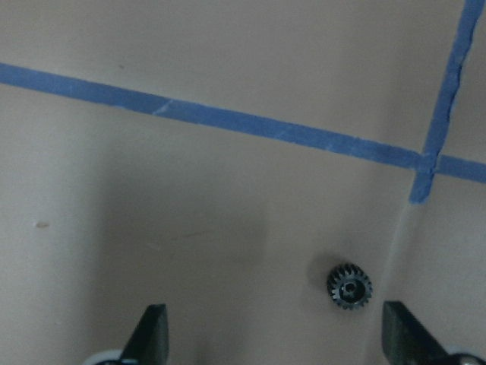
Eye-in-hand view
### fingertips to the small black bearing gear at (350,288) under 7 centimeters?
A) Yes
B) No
A

